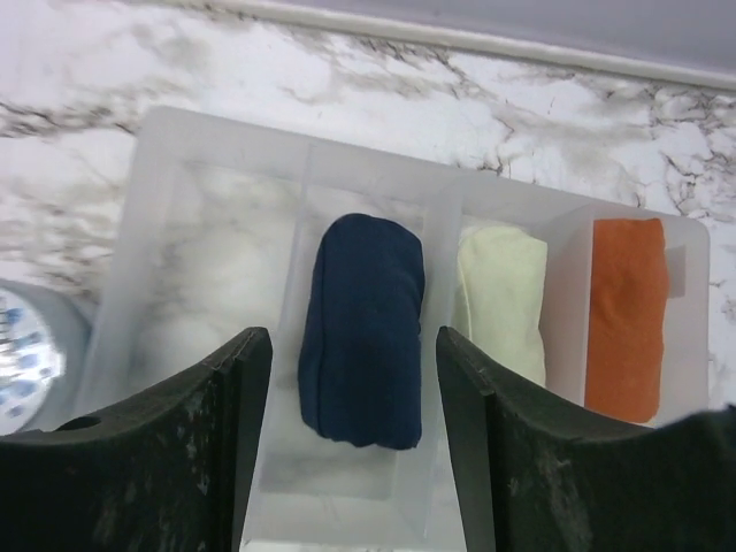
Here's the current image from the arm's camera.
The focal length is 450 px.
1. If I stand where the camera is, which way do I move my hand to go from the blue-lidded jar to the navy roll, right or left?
right
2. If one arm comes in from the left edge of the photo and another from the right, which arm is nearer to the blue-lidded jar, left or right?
left
